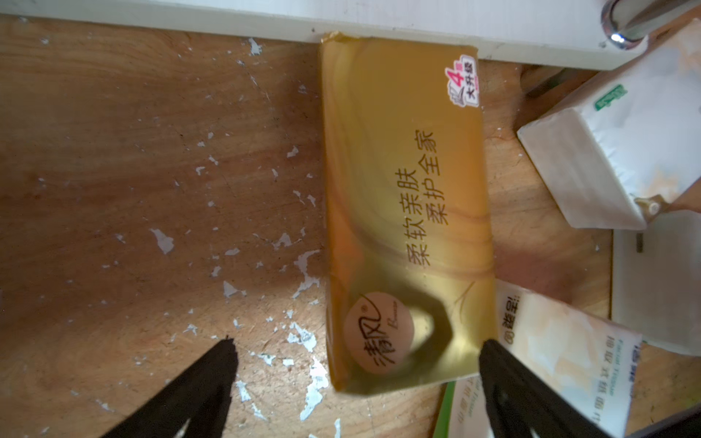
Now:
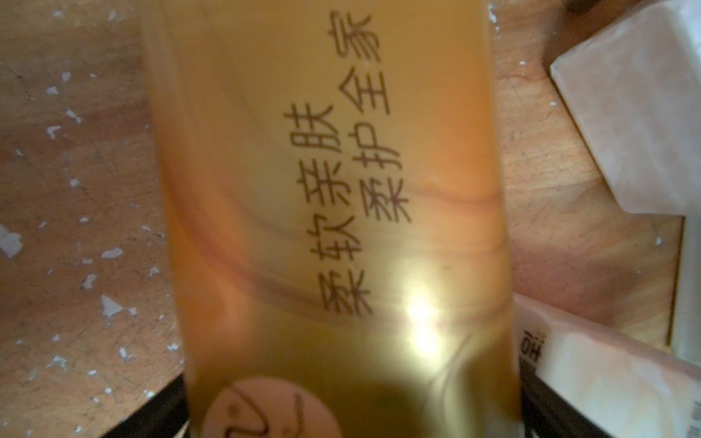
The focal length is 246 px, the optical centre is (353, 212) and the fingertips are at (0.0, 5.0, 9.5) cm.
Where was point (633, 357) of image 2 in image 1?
[570, 308]
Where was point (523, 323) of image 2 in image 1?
[506, 292]
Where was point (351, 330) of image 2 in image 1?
[420, 273]
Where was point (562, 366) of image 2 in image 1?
[529, 313]
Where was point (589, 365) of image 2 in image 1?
[544, 312]
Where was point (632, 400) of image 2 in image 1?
[570, 333]
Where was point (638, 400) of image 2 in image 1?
[573, 333]
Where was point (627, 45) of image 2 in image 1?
[558, 126]
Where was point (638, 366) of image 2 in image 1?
[573, 313]
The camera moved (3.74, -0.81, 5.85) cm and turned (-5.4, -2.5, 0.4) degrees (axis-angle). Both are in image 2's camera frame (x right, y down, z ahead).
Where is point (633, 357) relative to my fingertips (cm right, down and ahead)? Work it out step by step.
Match in image 1: (570, 308)
Lens distortion: small
Corrected for the turn = (570, 308) rotated by (5.4, 2.5, -0.4) degrees = (583, 284)
Parallax in y = 284 - 357 = -73 px
Pixels from centre = 284 - 212 = 72 px
Depth = (focal length * move down - pixels from centre * move ahead) / parallax = (246 * (-0.81) - 72 * 5.85) / (-73) = (-199.26 - 421.2) / (-73) = -620.46 / (-73) = 8.5 cm
Right of the camera ~ 9.7 cm
Down from the camera ~ 4.7 cm
From the fingertips = (right, down, depth) - fingertips = (9.7, 4.7, 8.5) - (0.0, 5.0, 9.5) = (9.7, -0.3, -1.0) cm
Between the fingers? no
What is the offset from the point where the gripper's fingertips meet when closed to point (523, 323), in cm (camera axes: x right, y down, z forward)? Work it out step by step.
Match in image 1: (506, 292)
Lens distortion: small
Corrected for the turn = (506, 292) rotated by (5.4, 2.5, -0.4) degrees = (518, 268)
Parallax in y = 268 - 323 = -55 px
Pixels from centre = 268 - 212 = 56 px
Depth = (focal length * move down - pixels from centre * move ahead) / parallax = (246 * (-0.81) - 56 * 5.85) / (-55) = (-199.26 - 327.6) / (-55) = -526.86 / (-55) = 9.6 cm
Right of the camera ~ 6.6 cm
Down from the camera ~ 4.1 cm
From the fingertips = (right, down, depth) - fingertips = (6.6, 4.1, 9.6) - (0.0, 5.0, 9.5) = (6.6, -0.9, 0.1) cm
Between the fingers? no
